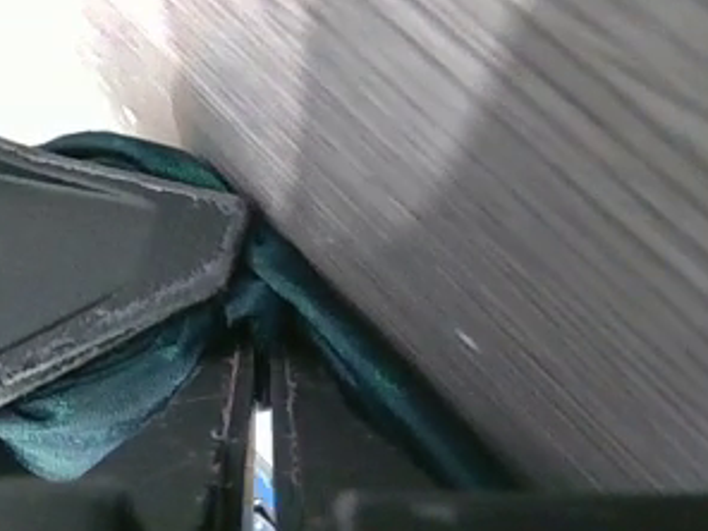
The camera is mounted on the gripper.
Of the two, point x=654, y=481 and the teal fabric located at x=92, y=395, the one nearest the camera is point x=654, y=481.
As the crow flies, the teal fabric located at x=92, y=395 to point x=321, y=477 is 5.9 centimeters.
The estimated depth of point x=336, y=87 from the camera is 8.6 centimeters.
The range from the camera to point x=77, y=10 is 14.0 centimeters.
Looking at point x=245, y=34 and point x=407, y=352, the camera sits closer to point x=245, y=34.
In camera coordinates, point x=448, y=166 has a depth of 7.9 centimeters.
